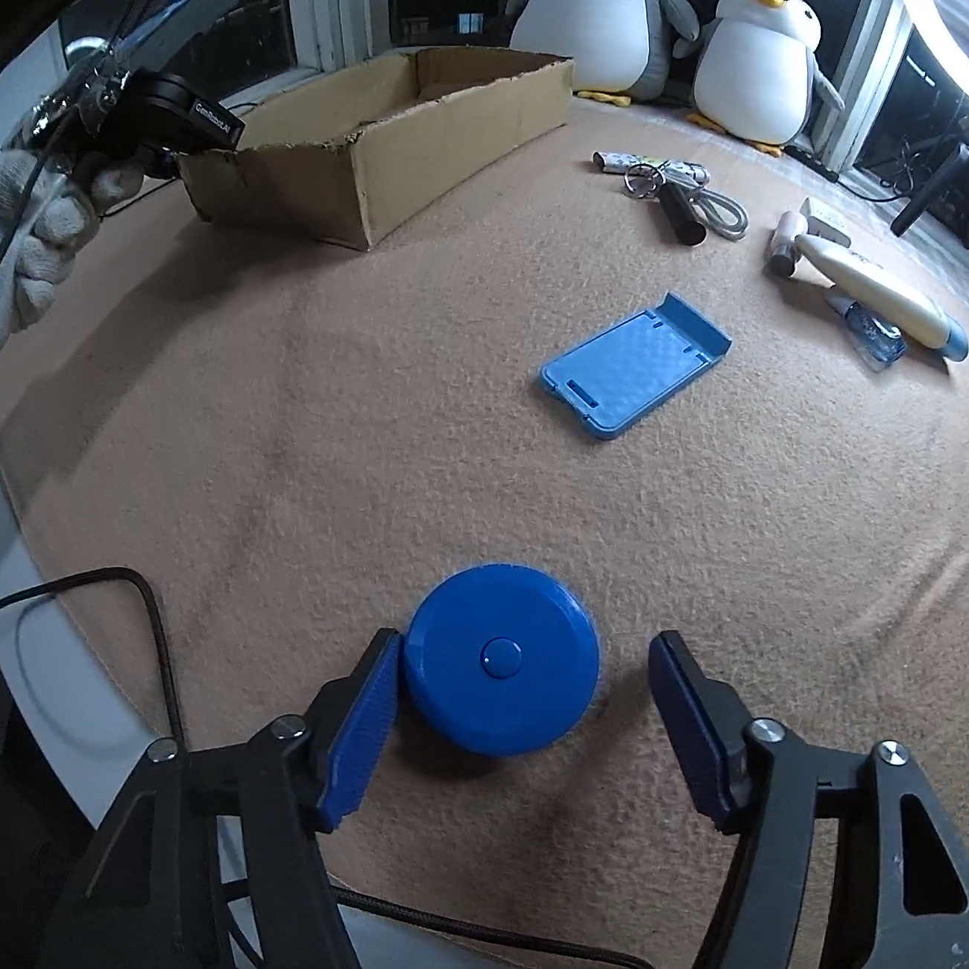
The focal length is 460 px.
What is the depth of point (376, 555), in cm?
13.3
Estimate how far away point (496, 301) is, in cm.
17.7
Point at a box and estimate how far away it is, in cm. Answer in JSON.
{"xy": [343, 156], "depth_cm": 13.5}
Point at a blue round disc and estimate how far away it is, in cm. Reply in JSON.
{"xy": [501, 651], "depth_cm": 11.0}
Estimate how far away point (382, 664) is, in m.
0.101
